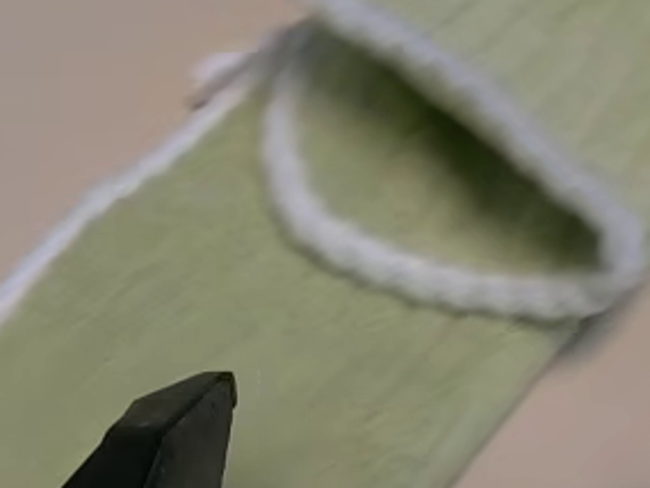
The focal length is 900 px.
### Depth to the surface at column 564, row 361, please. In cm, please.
19.8

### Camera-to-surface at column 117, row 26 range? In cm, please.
30.6

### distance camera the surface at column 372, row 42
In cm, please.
20.5

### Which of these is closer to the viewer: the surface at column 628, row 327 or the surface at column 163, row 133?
surface at column 628, row 327

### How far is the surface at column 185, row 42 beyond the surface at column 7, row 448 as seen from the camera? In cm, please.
11.1

